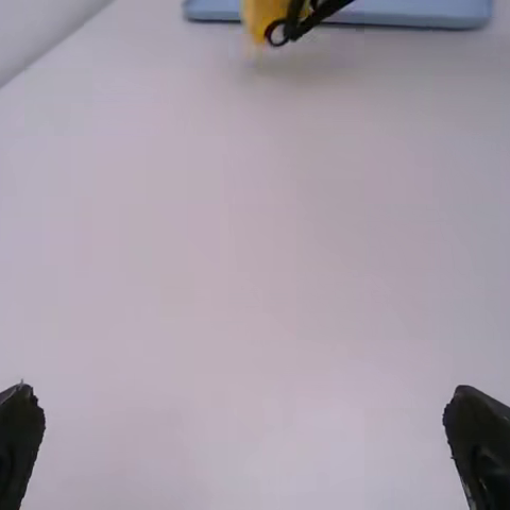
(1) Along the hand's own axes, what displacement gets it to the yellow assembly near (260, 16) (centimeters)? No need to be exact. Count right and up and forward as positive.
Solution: 2, 11, 38
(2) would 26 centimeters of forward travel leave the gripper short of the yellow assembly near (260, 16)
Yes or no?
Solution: Yes.
